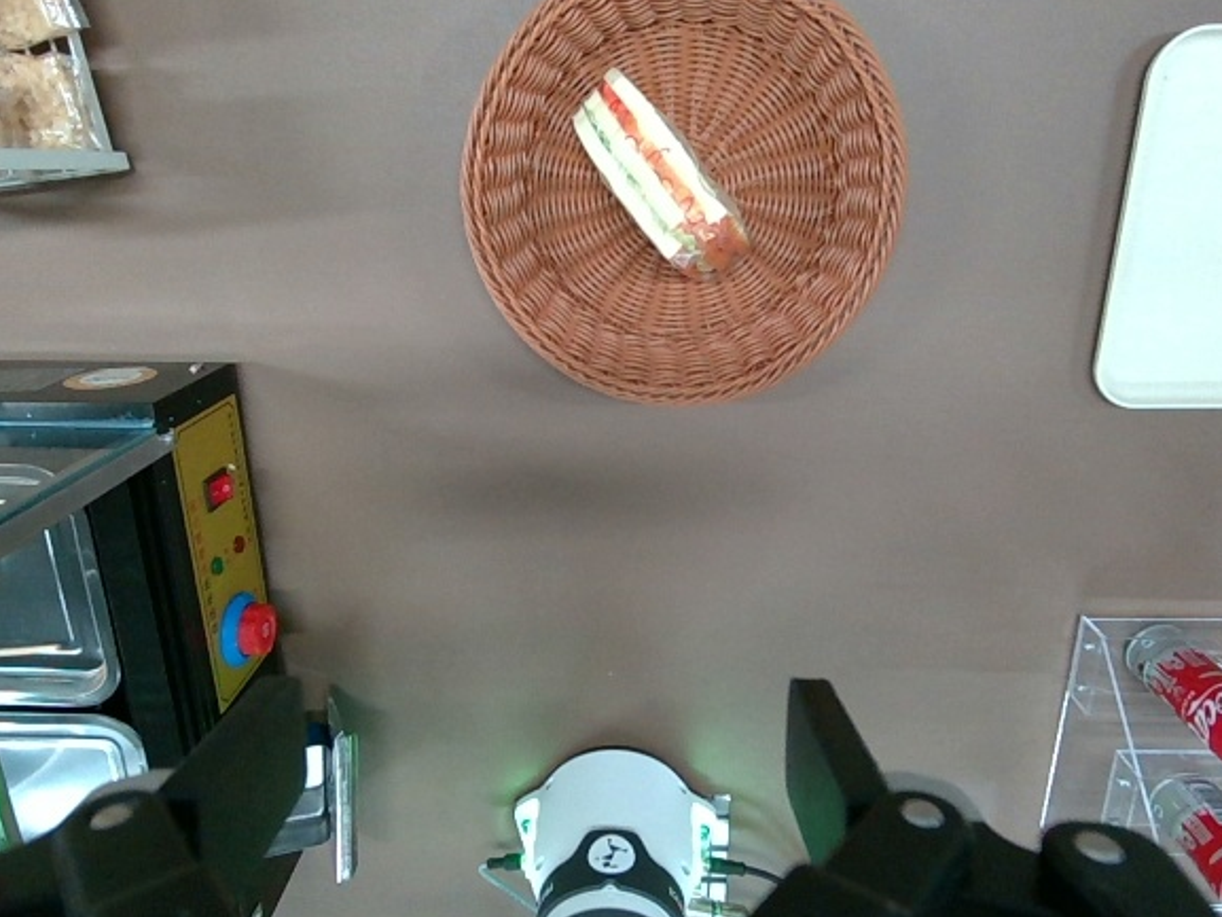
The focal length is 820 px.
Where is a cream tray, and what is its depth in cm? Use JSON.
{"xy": [1212, 229], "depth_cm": 59.0}
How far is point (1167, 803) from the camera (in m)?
0.69
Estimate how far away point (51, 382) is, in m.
0.59
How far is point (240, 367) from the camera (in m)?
0.66
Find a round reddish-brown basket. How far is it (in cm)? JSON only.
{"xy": [822, 145], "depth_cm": 56.7}
